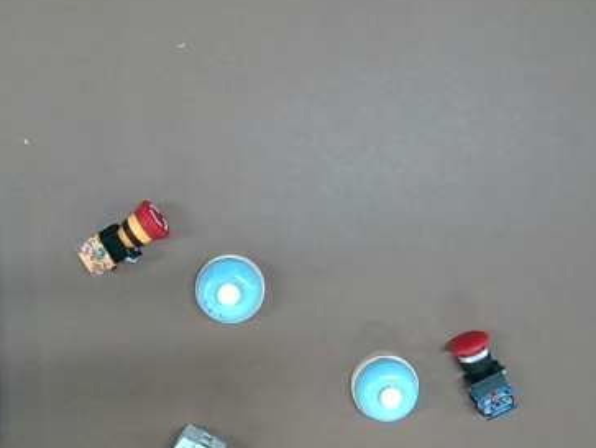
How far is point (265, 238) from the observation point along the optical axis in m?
0.60

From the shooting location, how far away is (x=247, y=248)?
59.8 centimetres

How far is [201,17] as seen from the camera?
0.59 m

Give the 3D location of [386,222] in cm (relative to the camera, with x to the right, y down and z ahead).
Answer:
(8.4, -0.1, 59.9)

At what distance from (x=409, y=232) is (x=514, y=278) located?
0.11m

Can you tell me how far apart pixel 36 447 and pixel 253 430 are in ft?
0.68

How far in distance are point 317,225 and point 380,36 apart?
0.602 ft

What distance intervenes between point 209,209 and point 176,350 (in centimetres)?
13.7

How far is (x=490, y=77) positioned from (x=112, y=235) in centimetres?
37.5

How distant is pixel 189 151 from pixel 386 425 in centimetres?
32.2

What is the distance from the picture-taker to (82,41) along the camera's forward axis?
1.926 feet

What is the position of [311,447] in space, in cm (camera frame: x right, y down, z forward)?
(1.3, 21.7, 60.7)

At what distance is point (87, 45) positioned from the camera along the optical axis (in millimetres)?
587

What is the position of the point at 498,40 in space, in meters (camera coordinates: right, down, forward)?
(0.187, -0.171, 0.594)

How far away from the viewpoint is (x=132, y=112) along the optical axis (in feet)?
1.94

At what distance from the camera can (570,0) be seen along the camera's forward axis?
59.4cm

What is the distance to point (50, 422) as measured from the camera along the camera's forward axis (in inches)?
23.65

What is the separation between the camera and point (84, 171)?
592mm
